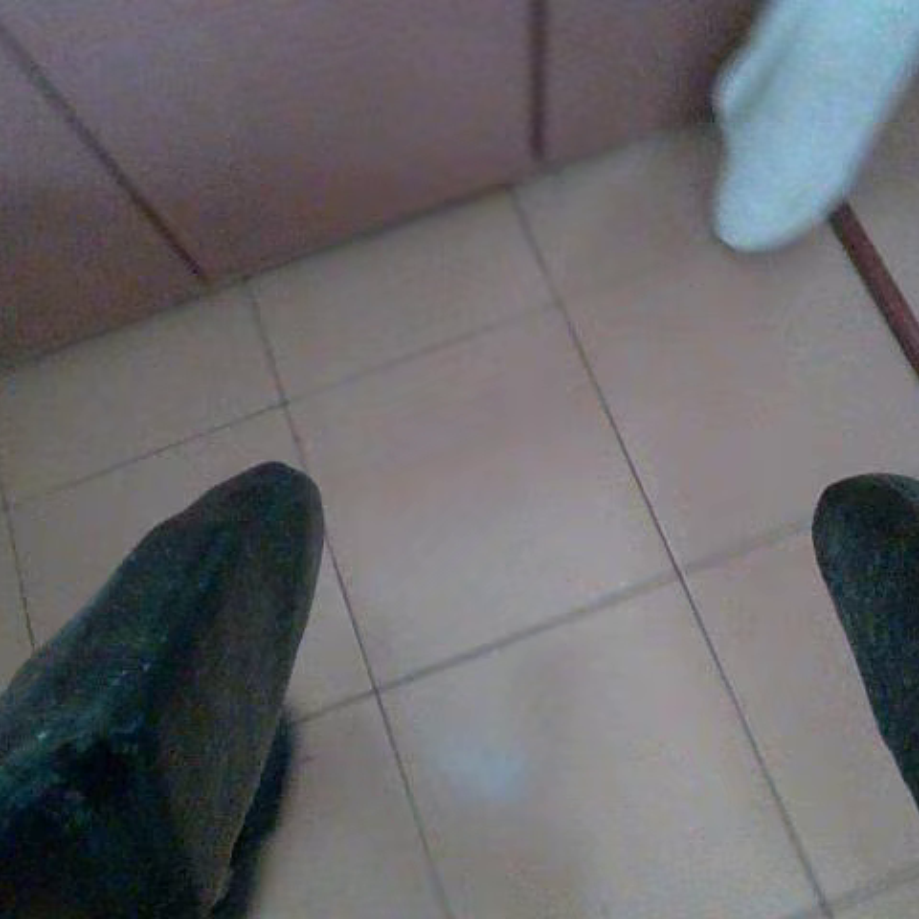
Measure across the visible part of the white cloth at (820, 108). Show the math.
True size ≈ 13.6 cm
Edge pixels: (732, 56), (874, 140)
Size in pixels = sqrt((874 - 732)^2 + (140 - 56)^2) = 165 px
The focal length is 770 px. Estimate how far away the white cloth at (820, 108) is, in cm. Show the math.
Depth = focal length * true size / size in pixels = 770 * 13.6 / 165 = 63.5 cm
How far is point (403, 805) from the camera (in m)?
0.675
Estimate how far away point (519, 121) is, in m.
0.733
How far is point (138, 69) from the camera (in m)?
0.522
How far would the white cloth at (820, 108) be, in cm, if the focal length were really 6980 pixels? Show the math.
Depth = focal length * true size / size in pixels = 6980 * 13.6 / 165 = 575.3 cm
